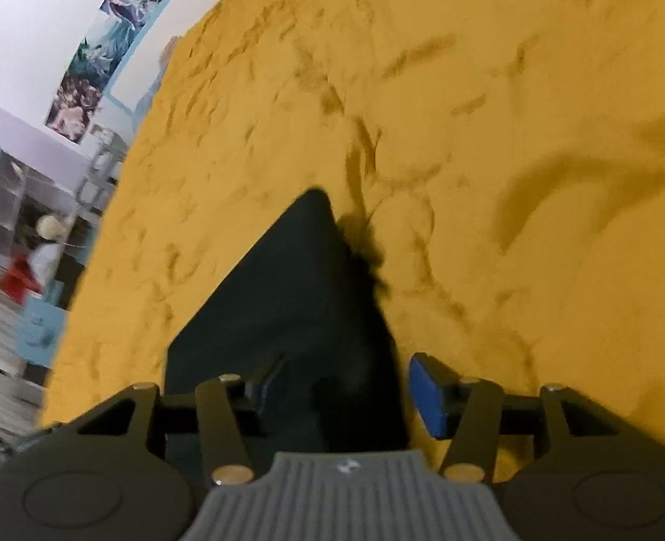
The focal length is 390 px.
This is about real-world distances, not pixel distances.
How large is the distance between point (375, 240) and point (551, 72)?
0.455 ft

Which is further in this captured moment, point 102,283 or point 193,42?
point 193,42

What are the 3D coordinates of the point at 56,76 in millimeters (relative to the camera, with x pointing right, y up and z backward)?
(-1589, 1089, -1640)

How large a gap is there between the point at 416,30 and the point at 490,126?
18.5cm

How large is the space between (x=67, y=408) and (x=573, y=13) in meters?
1.12

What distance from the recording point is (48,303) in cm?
190.7

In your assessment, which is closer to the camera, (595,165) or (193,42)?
(595,165)

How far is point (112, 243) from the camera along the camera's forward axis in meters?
1.09

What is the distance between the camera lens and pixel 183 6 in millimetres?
1471

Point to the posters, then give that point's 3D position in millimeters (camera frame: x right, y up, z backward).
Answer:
[113,40], at (-1152, 1180, -1566)

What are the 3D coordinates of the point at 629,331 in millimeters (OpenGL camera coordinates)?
(92, -19, -97)

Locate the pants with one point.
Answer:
(293, 314)

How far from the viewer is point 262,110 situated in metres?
0.54

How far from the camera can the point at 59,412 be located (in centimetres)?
81.9

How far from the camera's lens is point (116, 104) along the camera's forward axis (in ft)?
6.12

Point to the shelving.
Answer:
(13, 208)

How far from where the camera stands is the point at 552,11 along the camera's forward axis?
186mm

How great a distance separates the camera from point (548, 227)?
0.14 m

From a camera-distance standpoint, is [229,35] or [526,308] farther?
[229,35]

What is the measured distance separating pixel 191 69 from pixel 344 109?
120.8 centimetres
